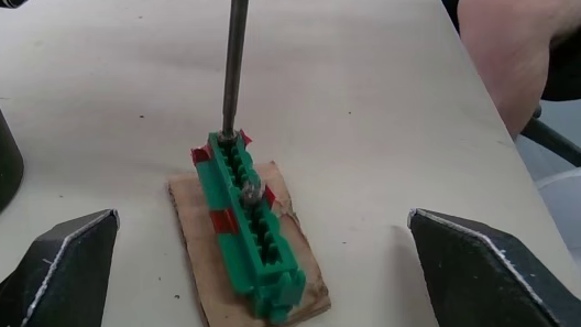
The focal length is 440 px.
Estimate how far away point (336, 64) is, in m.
0.16
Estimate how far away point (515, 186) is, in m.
0.12
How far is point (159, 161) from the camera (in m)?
0.13
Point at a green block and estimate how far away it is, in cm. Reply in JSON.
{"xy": [266, 275], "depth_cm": 8.5}
